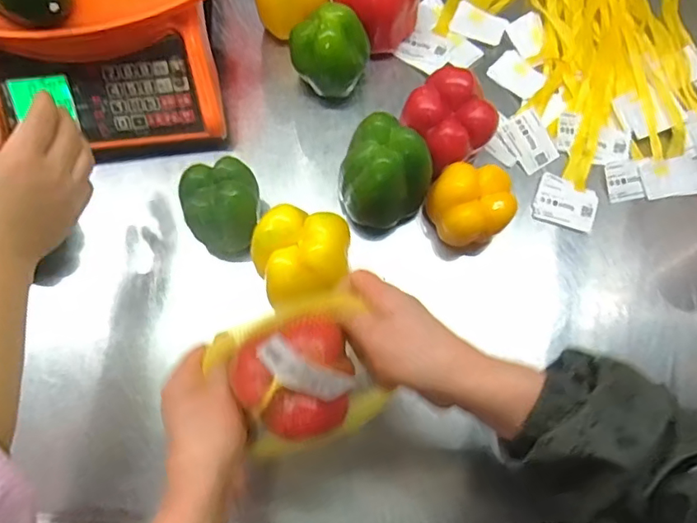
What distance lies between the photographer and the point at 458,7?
0.631 metres

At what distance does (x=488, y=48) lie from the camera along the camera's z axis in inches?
24.43

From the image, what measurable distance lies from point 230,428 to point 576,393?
0.230 m

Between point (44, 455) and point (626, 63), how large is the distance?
2.371 ft

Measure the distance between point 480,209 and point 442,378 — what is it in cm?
21.0

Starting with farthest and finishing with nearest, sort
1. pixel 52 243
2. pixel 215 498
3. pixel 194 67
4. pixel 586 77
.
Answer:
pixel 586 77
pixel 194 67
pixel 52 243
pixel 215 498

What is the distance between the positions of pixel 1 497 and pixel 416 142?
15.94 inches

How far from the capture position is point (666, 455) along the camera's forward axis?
0.998ft

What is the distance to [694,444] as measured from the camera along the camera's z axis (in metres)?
0.301

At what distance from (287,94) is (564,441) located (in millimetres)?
473

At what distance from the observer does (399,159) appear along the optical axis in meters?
0.477

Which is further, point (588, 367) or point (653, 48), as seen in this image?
point (653, 48)

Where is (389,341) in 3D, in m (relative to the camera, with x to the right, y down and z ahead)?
(0.027, 0.054, 0.348)

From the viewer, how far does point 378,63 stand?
62.3 centimetres

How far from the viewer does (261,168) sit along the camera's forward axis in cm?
58.0

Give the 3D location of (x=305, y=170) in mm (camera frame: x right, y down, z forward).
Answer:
(-46, -97, 577)

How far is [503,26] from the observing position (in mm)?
626

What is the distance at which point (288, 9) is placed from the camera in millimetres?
574

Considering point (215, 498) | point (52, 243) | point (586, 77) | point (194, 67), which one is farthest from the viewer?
point (586, 77)

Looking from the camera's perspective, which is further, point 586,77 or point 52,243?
point 586,77

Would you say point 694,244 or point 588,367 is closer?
point 588,367

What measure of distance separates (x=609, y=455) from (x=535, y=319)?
0.295 meters

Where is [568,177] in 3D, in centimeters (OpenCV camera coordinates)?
(23.7, -8.9, 57.1)
